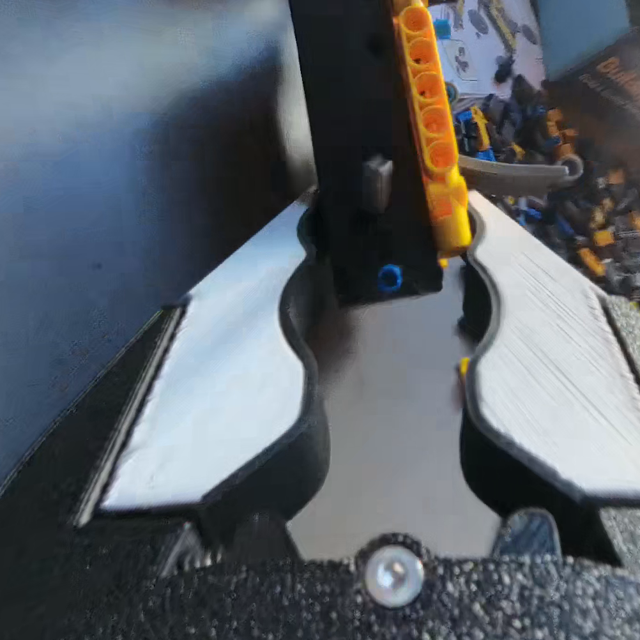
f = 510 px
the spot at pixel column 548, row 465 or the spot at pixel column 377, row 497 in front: the spot at pixel column 548, row 465
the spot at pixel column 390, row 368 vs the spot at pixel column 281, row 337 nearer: the spot at pixel column 281, row 337
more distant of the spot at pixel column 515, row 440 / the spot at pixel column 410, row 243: the spot at pixel column 410, row 243
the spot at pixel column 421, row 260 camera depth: 11 centimeters
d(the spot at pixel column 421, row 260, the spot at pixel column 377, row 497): 9 centimeters
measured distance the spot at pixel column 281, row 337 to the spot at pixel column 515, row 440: 4 centimeters
